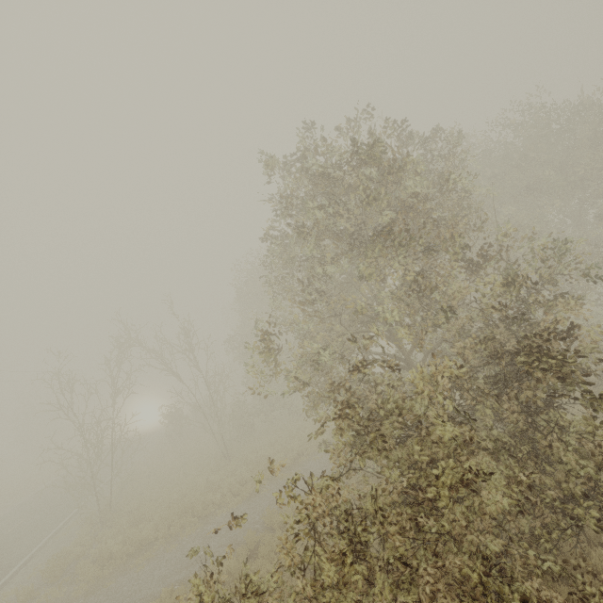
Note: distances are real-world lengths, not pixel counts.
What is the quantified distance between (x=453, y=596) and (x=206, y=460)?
60.2 feet

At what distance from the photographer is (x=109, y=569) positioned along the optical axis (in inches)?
468

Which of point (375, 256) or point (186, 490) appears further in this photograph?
point (186, 490)

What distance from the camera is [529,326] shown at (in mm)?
7570

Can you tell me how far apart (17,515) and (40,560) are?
953cm

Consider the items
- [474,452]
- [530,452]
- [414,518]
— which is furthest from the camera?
[530,452]

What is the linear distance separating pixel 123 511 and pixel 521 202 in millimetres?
28335

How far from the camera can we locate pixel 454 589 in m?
5.01

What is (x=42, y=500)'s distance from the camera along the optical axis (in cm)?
2172

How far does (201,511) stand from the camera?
1410 cm

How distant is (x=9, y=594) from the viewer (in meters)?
11.9

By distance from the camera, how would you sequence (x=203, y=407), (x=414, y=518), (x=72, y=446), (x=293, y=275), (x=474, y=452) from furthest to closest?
1. (x=72, y=446)
2. (x=203, y=407)
3. (x=293, y=275)
4. (x=474, y=452)
5. (x=414, y=518)

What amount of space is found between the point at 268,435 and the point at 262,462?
17.3ft

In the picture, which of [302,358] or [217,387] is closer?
[302,358]

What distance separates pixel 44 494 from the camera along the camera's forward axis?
2328 cm

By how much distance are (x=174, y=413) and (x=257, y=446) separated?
10.5 meters

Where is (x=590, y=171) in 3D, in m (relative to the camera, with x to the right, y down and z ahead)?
(13.73, -6.20, 14.34)

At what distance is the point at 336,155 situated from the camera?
25.6 ft

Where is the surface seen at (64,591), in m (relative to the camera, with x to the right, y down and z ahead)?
(-8.81, 10.77, 11.21)

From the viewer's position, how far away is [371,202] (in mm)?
7148

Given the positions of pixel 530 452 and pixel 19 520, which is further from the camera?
pixel 19 520
